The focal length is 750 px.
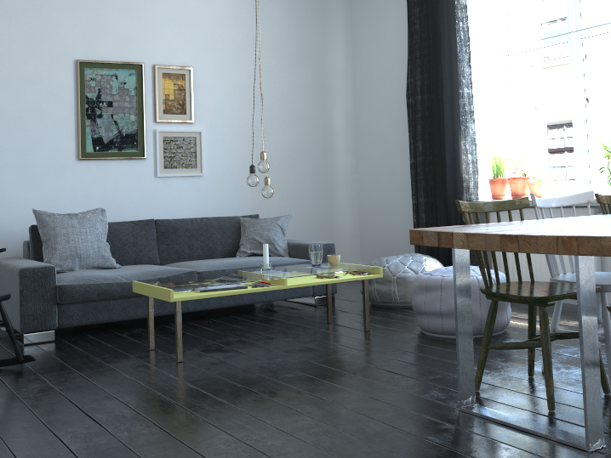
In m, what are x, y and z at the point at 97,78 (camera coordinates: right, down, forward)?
(-1.71, -1.24, 6.11)

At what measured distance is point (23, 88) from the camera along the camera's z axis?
5.81 meters

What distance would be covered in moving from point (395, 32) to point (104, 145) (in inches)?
111

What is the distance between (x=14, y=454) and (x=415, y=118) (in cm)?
452

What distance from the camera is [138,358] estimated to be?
4.28 meters

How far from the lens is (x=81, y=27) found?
603 cm

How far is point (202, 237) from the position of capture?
6.17 meters

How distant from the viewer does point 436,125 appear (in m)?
6.22

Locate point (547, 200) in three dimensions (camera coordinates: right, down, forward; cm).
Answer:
(120, -14, 368)

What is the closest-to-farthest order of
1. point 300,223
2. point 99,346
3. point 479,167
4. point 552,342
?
point 552,342, point 99,346, point 479,167, point 300,223

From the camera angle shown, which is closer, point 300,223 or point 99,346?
point 99,346

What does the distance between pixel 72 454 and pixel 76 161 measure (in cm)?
371

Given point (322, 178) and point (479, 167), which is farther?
point (322, 178)

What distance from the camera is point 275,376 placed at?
3713 mm

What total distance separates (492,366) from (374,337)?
3.23 ft

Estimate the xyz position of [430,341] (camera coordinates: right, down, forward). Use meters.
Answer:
(0.72, 0.65, 4.42)

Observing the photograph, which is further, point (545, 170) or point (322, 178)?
point (322, 178)

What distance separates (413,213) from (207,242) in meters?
1.81

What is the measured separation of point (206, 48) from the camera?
21.7ft

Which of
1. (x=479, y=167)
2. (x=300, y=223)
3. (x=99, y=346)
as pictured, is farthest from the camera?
(x=300, y=223)

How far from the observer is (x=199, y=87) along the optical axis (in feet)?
21.6

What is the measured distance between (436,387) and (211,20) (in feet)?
14.3

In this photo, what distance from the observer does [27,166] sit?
5.85 metres
